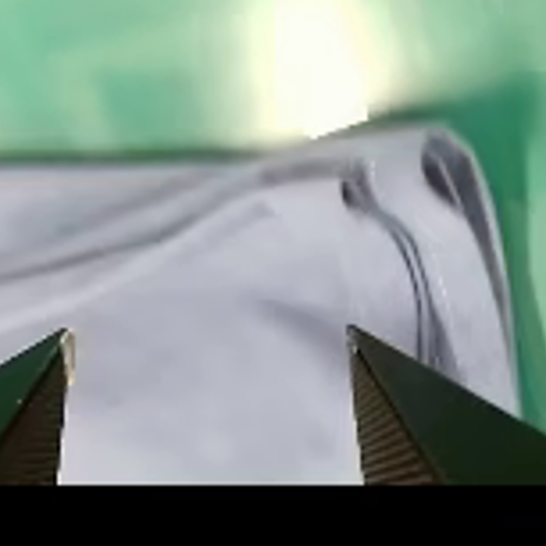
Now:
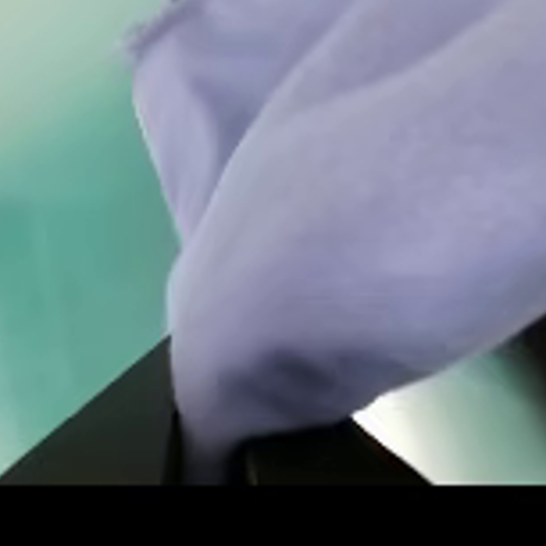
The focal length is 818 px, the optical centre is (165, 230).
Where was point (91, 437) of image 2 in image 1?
on the gripper
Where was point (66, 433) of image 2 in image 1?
on the gripper
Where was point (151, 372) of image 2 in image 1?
on the gripper
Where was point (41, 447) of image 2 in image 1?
on the gripper
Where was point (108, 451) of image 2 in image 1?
on the gripper
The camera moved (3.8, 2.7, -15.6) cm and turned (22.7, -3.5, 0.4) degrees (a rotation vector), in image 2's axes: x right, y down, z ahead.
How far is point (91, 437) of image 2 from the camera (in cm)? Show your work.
In image 1: it moves with the camera, so can't triangulate
Depth by eye ≈ 11.6 cm
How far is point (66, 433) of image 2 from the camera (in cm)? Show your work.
In image 1: it moves with the camera, so can't triangulate
Depth by eye ≈ 11.8 cm
